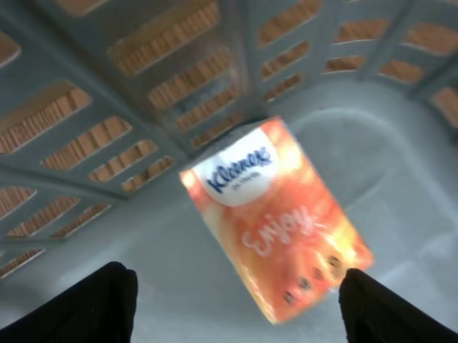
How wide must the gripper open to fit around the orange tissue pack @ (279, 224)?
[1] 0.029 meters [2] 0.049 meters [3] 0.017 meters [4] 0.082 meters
[2] 0.049 meters
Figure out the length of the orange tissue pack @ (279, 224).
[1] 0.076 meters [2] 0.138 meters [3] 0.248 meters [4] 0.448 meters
[1] 0.076 meters
